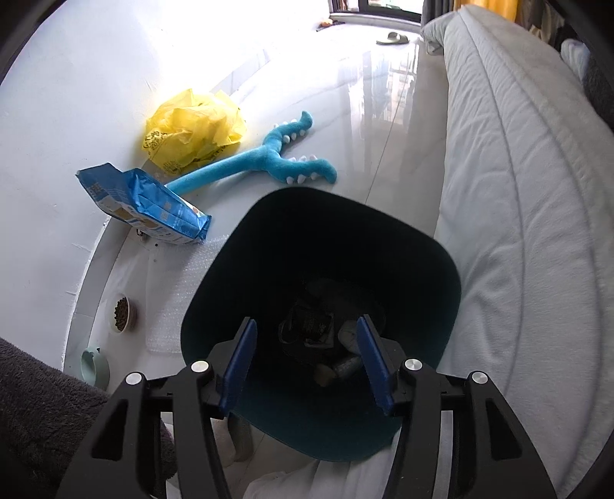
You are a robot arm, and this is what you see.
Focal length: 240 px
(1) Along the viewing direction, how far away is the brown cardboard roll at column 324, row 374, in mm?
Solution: 393 mm from the camera.
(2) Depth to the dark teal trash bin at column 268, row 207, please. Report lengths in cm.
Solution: The dark teal trash bin at column 268, row 207 sits about 23.3 cm away.
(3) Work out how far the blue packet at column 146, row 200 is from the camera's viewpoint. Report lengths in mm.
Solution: Approximately 365 mm.
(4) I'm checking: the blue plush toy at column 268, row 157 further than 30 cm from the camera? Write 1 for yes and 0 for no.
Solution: 1
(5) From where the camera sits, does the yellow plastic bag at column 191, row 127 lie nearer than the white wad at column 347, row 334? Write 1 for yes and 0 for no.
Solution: 0
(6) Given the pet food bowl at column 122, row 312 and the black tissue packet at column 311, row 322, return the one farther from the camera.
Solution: The pet food bowl is more distant.
